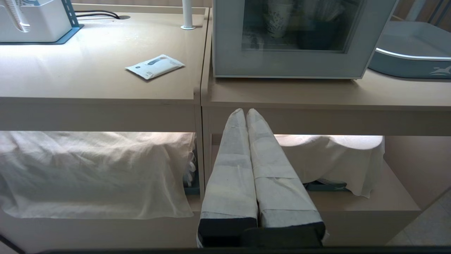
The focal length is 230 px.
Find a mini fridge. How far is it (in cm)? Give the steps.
Position in the image: (289, 65)
Edge pixels: (213, 39), (377, 39)
Apparent span = 377 - 213 = 164 px
Physical span ≈ 37.3 cm
Distance = focal length · physical span / apparent span = 230 · 37.3 / 164 = 52.3 cm
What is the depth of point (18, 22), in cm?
67.2
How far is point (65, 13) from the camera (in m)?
0.774
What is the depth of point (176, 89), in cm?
53.7
